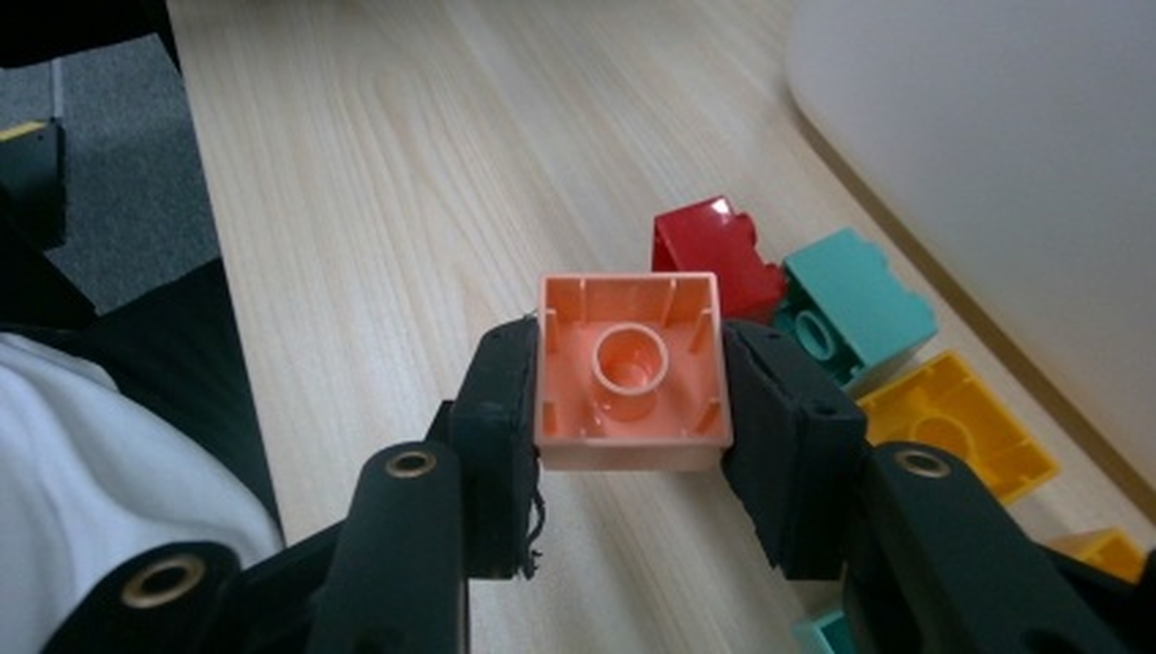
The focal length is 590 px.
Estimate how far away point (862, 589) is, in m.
0.070
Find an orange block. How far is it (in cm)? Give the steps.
Pixel: (631, 412)
Opposite edges: (633, 276), (633, 467)
Apparent span = 467 − 276 = 191 px
Actual span ≈ 3.2 cm
Depth = focal length × actual span / apparent span = 590 × 3.2 / 191 = 9.9 cm
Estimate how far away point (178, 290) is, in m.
0.290
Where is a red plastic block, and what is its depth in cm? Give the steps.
Pixel: (704, 235)
Opposite edges: (661, 215), (784, 296)
Apparent span = √((784 − 661)² + (296 − 215)²) = 147 px
Actual span ≈ 3.5 cm
Depth = focal length × actual span / apparent span = 590 × 3.5 / 147 = 14.0 cm
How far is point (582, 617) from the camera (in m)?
0.135
